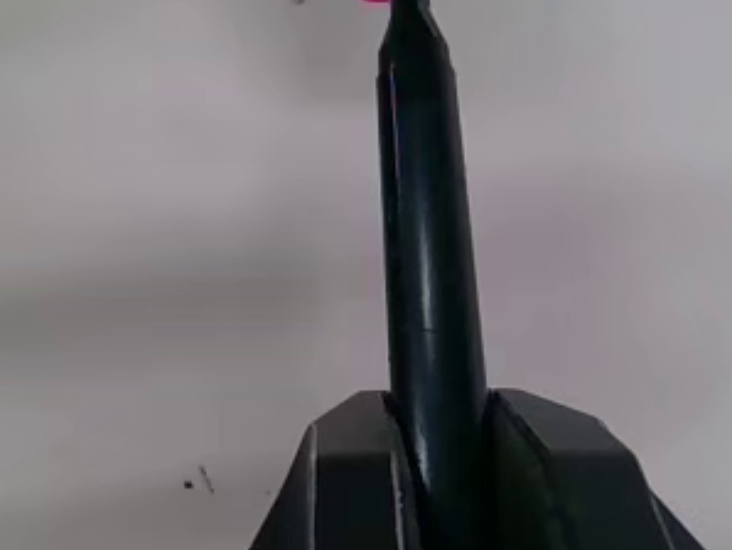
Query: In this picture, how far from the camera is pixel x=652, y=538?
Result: About 6.7 centimeters.
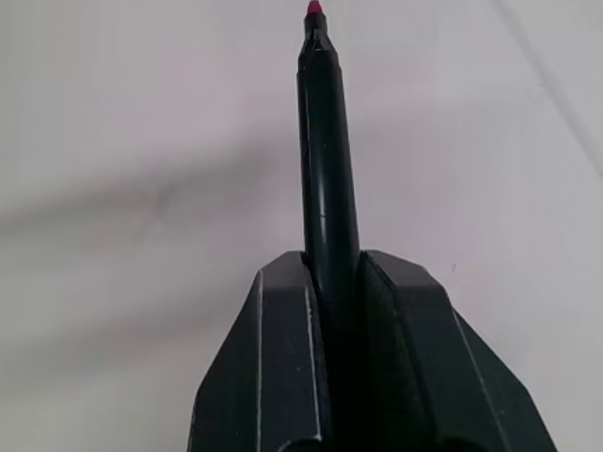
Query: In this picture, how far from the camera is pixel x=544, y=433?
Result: About 6.2 centimeters.
